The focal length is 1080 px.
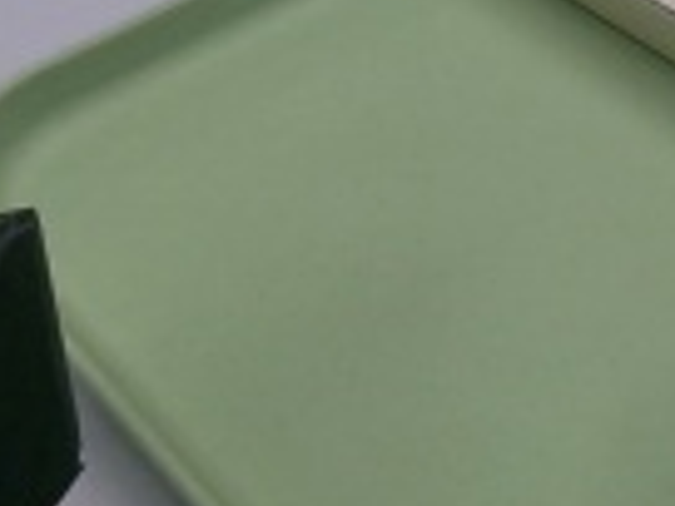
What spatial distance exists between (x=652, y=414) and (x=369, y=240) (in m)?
0.07

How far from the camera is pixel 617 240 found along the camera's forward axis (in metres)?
0.21

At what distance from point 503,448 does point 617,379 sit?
26 millimetres

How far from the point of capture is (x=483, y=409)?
7.50 inches

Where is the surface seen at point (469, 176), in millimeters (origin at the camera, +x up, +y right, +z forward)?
(16, 29, 229)

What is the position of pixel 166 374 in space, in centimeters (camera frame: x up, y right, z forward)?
(-2.2, -3.0, 20.2)

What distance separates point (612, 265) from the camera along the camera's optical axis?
20.9cm

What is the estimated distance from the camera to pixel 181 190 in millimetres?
233

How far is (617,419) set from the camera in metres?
0.19

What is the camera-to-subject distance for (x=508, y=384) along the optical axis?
194 mm

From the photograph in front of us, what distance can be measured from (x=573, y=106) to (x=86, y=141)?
107 mm

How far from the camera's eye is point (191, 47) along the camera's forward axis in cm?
25.9

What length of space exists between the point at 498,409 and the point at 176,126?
0.330ft

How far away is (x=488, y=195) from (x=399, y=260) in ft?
0.08

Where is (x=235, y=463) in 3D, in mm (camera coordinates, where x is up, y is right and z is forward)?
(-36, -16, 188)

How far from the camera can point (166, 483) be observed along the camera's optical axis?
0.624 ft

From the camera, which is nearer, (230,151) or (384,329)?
(384,329)

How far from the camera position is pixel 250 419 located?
19.4 cm
